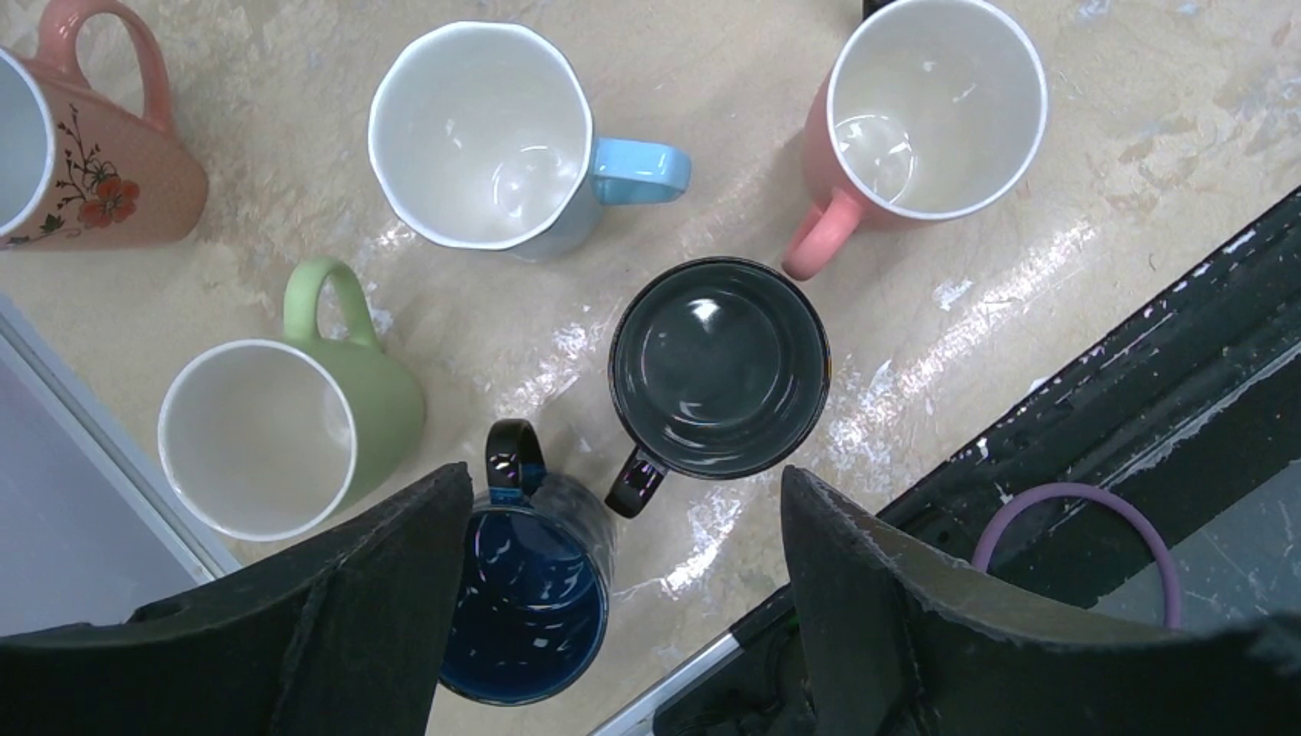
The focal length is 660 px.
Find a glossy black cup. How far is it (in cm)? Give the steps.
Pixel: (720, 353)
Opposite edges: (717, 478), (720, 257)
Apparent size = sqrt((720 - 717)**2 + (478 - 257)**2) = 221 px
Real size ~ 8.9 cm
Distance = focal length * real size / apparent size = 660 * 8.9 / 221 = 26.6 cm
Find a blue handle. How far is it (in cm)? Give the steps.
Pixel: (638, 169)
Opposite edges: (592, 171), (689, 171)
Apparent size = 689 - 592 = 97 px
Real size ~ 3.7 cm
Distance = focal length * real size / apparent size = 660 * 3.7 / 97 = 25.2 cm
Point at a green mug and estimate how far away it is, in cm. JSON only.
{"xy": [290, 420], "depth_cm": 33.3}
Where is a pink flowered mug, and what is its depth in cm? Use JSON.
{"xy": [102, 177], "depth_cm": 27.4}
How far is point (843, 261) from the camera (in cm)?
34.8
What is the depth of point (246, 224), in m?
0.355
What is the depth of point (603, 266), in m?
0.351
